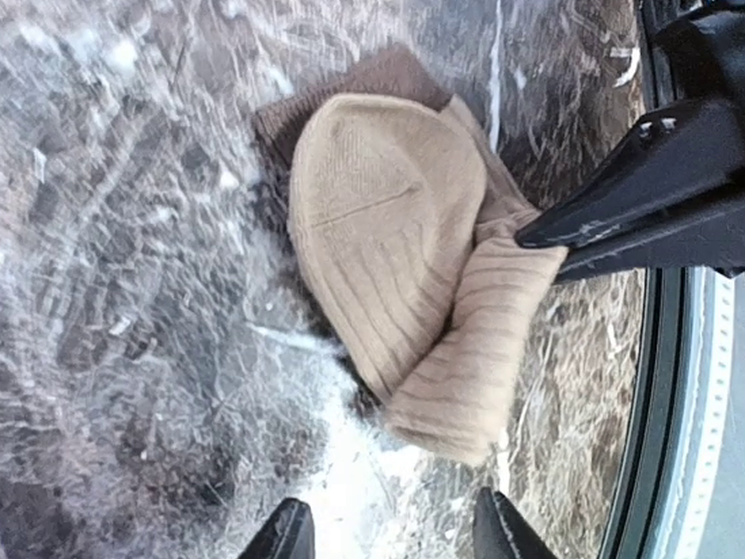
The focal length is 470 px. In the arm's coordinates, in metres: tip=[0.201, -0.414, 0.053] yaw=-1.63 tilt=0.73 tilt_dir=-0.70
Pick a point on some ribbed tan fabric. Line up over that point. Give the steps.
Ribbed tan fabric: at (405, 206)
Spot straight below the gripper: (322, 466)
Gap right in the picture: about 0.024 m
Gap up in the picture: about 0.077 m
Picture right, in the arm's axes = (cos(yaw), sin(yaw)) = (cos(-1.63), sin(-1.63)) = (-0.059, -0.998)
Picture up, in the arm's axes = (-sin(yaw), cos(yaw)) = (0.998, -0.059)
Move = gap right * picture right + gap up * picture up = 0.024 * (-0.059, -0.998) + 0.077 * (0.998, -0.059) = (0.075, -0.028) m
New position = tip + move = (0.201, -0.414) + (0.075, -0.028) = (0.276, -0.442) m
Distance to move = sqrt(0.075^2 + (-0.028)^2) = 0.080 m
Already lined up (within 0.02 m)? 0.080 >= 0.02, so no
